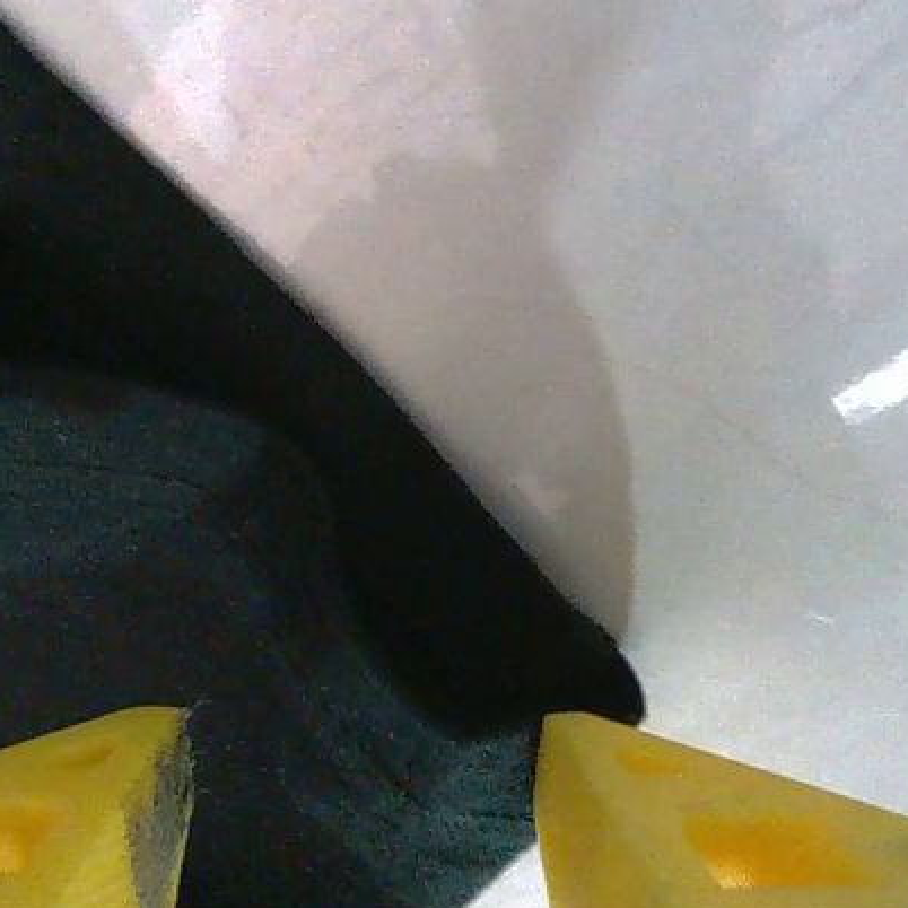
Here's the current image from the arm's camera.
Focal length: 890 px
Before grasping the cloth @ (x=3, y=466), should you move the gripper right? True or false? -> false
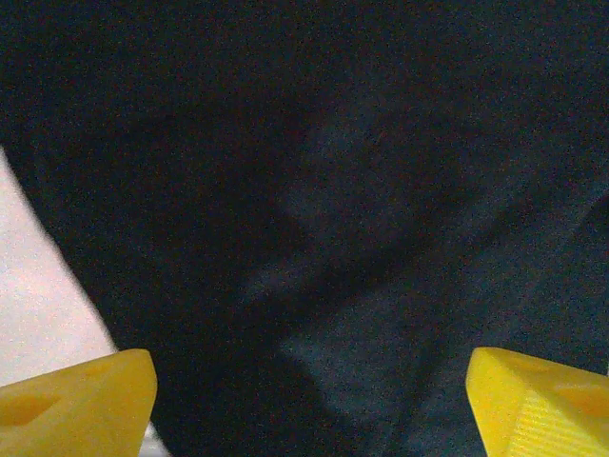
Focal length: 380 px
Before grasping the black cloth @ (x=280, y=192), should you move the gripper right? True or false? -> false
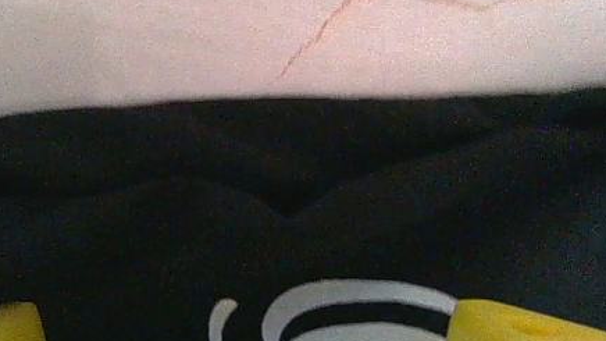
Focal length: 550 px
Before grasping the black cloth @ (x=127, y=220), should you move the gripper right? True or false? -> false
